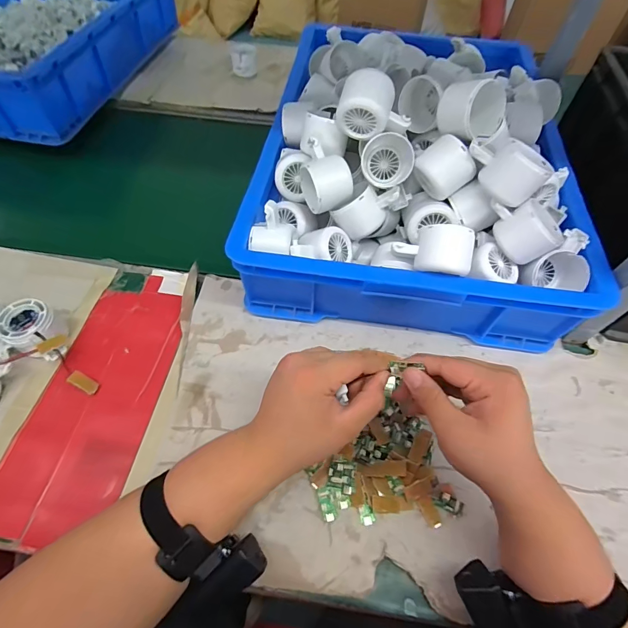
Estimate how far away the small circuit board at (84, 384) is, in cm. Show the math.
Opposite edges: (69, 374), (97, 391)
Real size ≈ 3.8 cm
Size in the image = √((97 - 69)² + (391 - 374)²) = 33 px
Focal length ≈ 370 px
Depth = focal length × real size / size in the image = 370 × 3.8 / 33 = 42.6 cm
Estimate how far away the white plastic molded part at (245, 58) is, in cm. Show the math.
Opposite edges: (243, 43), (243, 78)
Real size ≈ 7.8 cm
Size in the image = 78 - 43 = 35 px
Depth = focal length × real size / size in the image = 370 × 7.8 / 35 = 82.5 cm
